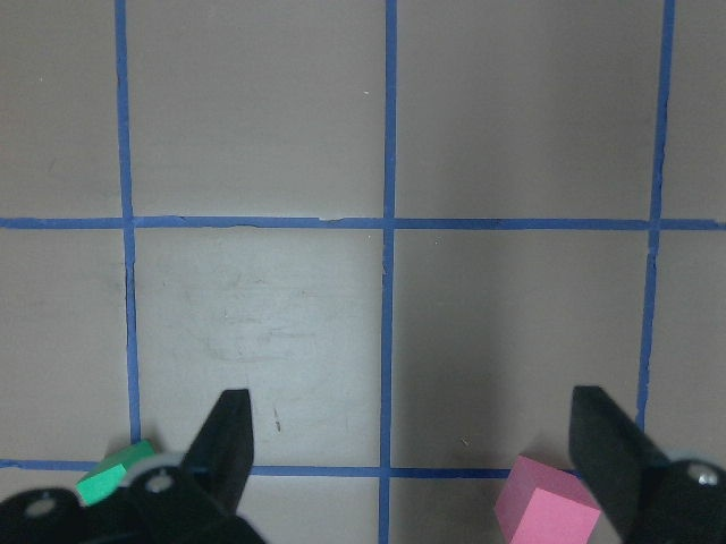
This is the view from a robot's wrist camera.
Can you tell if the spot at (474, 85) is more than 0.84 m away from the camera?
No.
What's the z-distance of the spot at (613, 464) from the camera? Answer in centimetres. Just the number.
11.7
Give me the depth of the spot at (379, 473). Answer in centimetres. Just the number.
49.5
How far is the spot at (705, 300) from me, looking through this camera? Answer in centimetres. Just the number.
48.3
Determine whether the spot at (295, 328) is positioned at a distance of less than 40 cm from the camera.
No.
